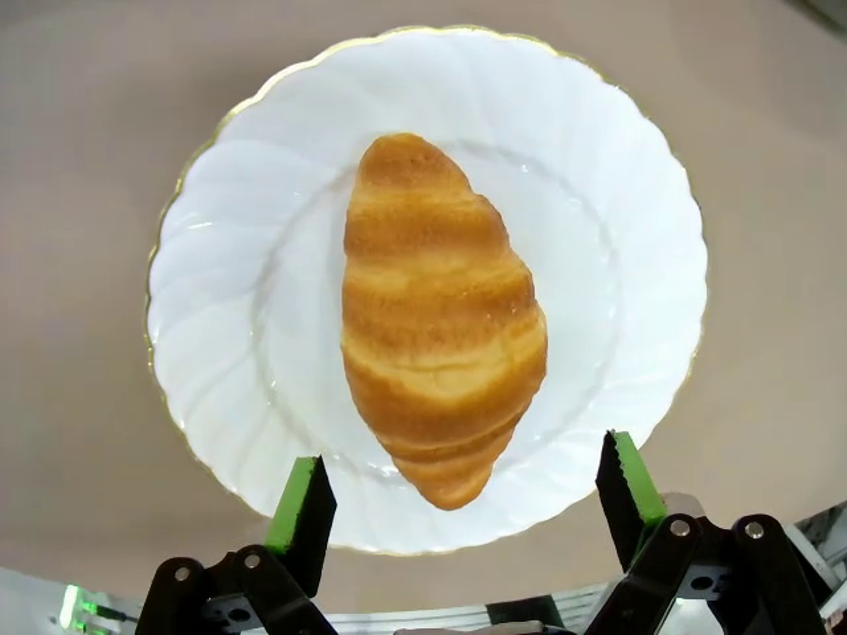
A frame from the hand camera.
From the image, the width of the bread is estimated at 7 centimetres.
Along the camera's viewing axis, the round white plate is 15 centimetres out.
